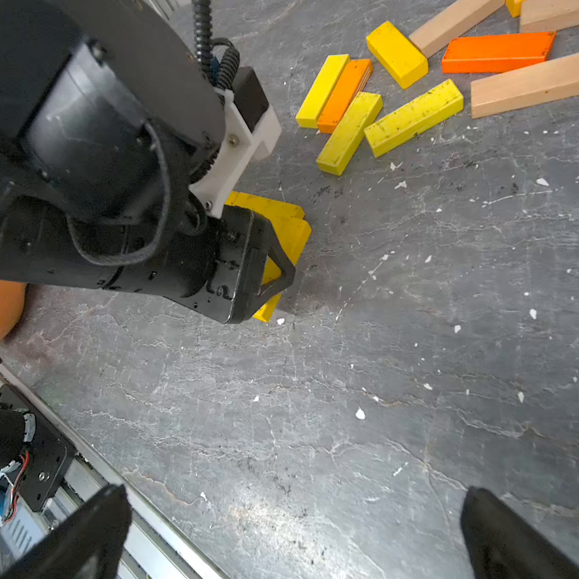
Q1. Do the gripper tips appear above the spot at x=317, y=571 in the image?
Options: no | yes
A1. yes

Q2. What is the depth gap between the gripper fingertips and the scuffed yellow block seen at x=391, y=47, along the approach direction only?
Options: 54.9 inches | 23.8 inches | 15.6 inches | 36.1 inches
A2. 15.6 inches

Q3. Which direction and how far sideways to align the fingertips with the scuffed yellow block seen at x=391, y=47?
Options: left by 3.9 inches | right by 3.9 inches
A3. right by 3.9 inches

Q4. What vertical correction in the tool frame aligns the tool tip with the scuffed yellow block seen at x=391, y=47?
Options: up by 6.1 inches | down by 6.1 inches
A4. up by 6.1 inches

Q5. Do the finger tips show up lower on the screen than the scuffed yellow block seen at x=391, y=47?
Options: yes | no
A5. yes

